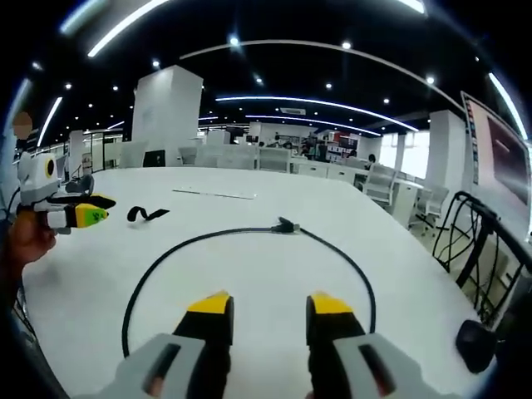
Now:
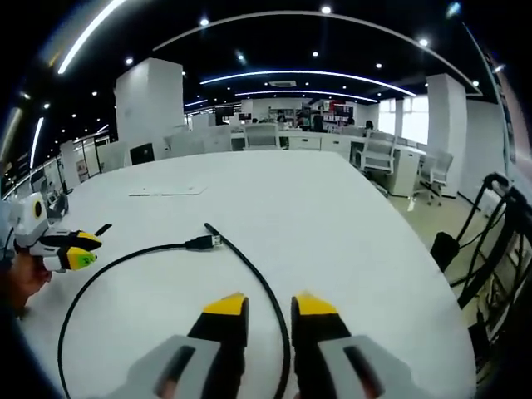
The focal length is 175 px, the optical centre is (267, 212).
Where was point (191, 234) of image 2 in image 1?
[268, 224]
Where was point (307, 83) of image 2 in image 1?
[316, 113]
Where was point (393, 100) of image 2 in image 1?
[396, 135]
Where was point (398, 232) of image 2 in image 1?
[403, 235]
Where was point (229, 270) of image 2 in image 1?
[312, 245]
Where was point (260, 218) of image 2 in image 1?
[315, 219]
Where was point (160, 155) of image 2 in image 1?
[172, 164]
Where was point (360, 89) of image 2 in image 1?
[365, 122]
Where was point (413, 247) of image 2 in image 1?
[414, 242]
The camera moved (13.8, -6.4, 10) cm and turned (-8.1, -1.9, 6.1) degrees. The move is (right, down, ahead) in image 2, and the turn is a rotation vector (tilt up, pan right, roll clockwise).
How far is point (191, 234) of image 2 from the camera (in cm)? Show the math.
Match in image 1: (268, 224)
Lens distortion: too large to triangulate
Depth ≈ 26.4 cm
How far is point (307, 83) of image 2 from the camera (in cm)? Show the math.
Match in image 1: (316, 113)
Lens distortion: too large to triangulate
Depth ≈ 500.1 cm
